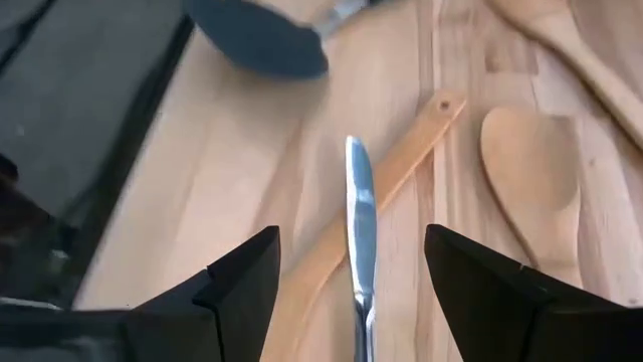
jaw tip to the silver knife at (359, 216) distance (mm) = 103
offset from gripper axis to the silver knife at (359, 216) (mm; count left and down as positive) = (-10, 40)
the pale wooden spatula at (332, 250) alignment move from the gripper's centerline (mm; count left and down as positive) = (8, 60)
